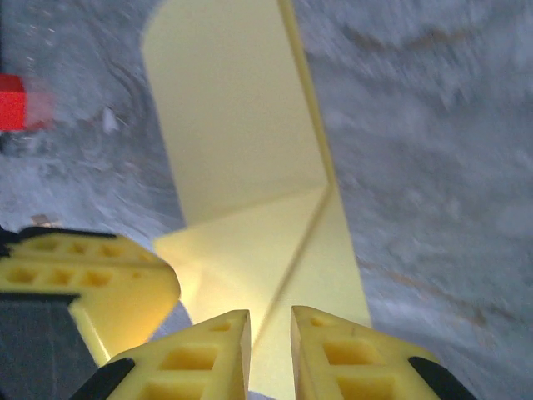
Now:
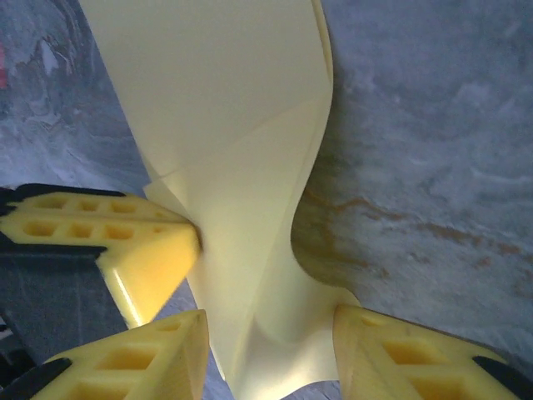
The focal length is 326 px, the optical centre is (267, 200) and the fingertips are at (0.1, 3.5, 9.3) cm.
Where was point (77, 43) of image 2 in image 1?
[139, 116]
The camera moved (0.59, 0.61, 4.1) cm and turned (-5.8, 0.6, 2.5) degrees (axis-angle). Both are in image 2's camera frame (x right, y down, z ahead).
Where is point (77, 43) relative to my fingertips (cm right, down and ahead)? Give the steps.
Match in image 1: (139, 116)
Lens distortion: small
With the camera's turn undone = (139, 116) rotated by (5.8, -0.6, -2.5) degrees = (127, 85)
Disparity in x = 127 − 77 = 50 px
Pixels from centre = 127 − 267 = -140 px
Depth = (focal length × move right − pixels from centre × move ahead) ÷ disparity = (326 × 0.59 − (-140) × 4.1) ÷ 50 = (192.34 − (-574)) ÷ 50 = 766.34 ÷ 50 = 15.3 cm
Right of the camera = (x − centre x) × depth ÷ focal length = (77 − 267) × 15.3 ÷ 326 = -8.9 cm
Down from the camera = (y − centre y) × depth ÷ focal length = (43 − 200) × 15.3 ÷ 326 = -7.4 cm
Offset = (right, down, depth) − fingertips = (-8.9, -7.4, 15.3) − (0.1, 3.5, 9.3) = (-9.0, -10.9, 6.0) cm
Would the fingertips close on that exact spot? no
